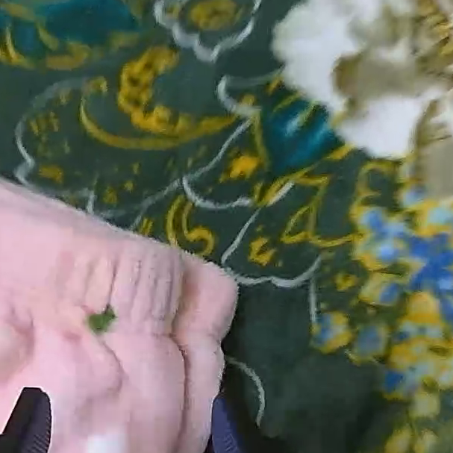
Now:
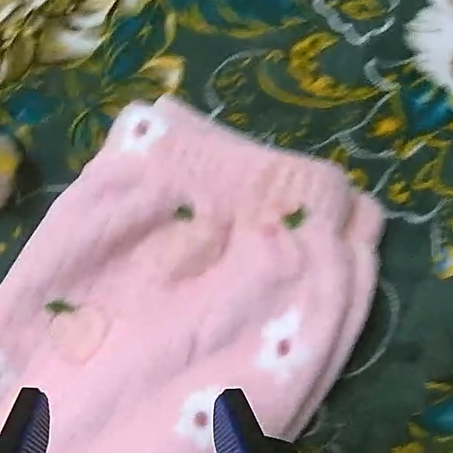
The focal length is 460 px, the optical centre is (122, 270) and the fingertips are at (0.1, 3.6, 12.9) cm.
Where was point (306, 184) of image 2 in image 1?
[112, 275]
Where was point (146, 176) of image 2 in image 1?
out of view
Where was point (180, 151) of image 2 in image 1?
out of view
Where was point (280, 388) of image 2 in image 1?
out of view
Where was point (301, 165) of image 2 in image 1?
[105, 250]
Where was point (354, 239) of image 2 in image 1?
[191, 333]
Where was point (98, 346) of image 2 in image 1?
out of view
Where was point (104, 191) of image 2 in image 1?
out of view
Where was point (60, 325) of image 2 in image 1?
out of view
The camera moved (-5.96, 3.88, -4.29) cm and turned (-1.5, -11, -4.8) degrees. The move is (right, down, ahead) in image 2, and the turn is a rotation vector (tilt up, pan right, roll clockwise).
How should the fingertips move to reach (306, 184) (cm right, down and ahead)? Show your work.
Same point in image 1: (112, 275)
Lens distortion: too large to triangulate
Estimated depth ≈ 23.0 cm
Right of the camera ≈ 9.9 cm
Down from the camera ≈ -4.6 cm
Offset = (right, down, depth) - fingertips = (9.9, -4.6, 23.0) - (0.1, 3.6, 12.9) = (9.8, -8.2, 10.1) cm
If I closed now, would that point be between the fingertips? no
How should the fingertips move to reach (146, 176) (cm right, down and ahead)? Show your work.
Same point in image 1: out of view, so can't triangulate
Estimated depth ≈ 26.0 cm
Right of the camera = (x - centre x) · depth / focal length = (146 - 122) · 26.0 / 460 = 1.4 cm
Down from the camera = (y - centre y) · depth / focal length = (176 - 270) · 26.0 / 460 = -5.3 cm
Offset = (right, down, depth) - fingertips = (1.4, -5.3, 26.0) - (0.1, 3.6, 12.9) = (1.3, -8.9, 13.1) cm
If I closed now, would that point be between the fingertips? no
